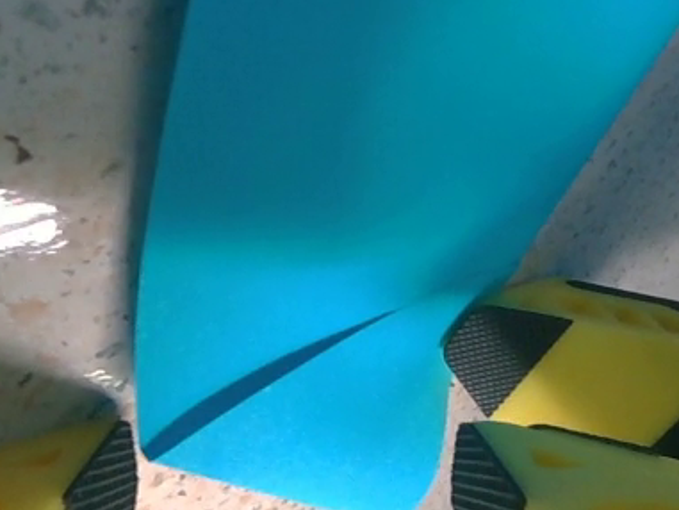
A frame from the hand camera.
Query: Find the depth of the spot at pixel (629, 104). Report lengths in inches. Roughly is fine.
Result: 6 inches
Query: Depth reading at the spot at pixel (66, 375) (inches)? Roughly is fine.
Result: 3 inches
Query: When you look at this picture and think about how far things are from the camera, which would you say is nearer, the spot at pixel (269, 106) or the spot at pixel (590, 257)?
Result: the spot at pixel (269, 106)
